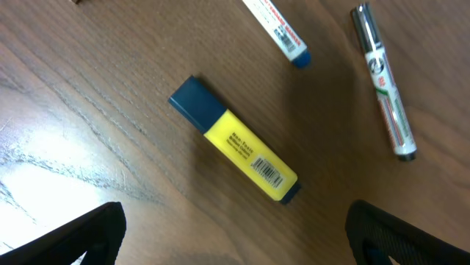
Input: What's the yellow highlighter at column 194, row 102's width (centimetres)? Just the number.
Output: 2.4
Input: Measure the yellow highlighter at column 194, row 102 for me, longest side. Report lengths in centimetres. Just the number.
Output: 11.5
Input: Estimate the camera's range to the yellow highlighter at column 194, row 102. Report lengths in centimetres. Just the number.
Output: 15.7
